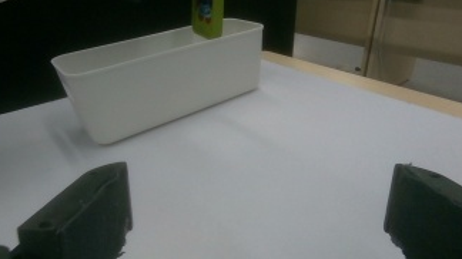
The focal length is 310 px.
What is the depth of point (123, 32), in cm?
80.8
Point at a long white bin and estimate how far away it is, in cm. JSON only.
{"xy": [140, 81], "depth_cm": 36.1}
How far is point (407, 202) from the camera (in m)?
0.087
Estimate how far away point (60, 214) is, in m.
0.067
